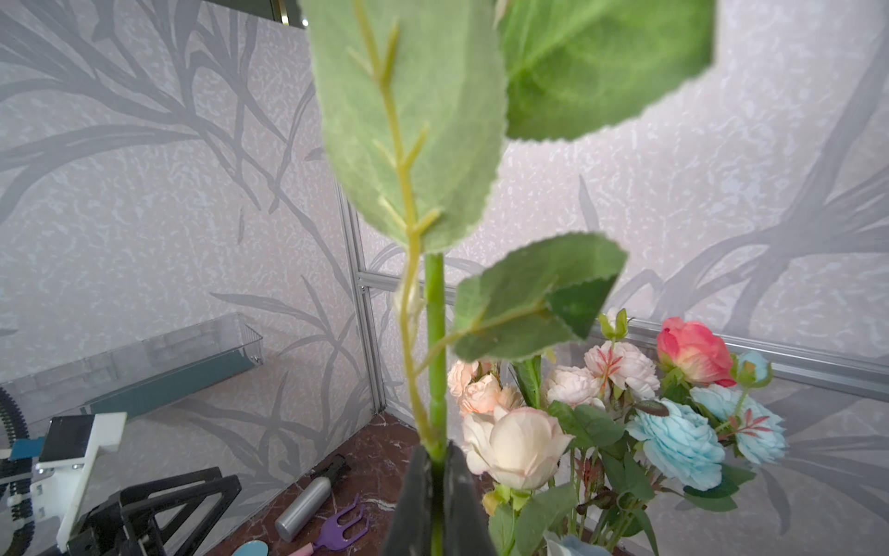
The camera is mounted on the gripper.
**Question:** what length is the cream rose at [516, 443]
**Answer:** About 7.1 cm.

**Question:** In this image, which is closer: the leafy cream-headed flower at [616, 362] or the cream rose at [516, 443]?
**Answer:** The cream rose.

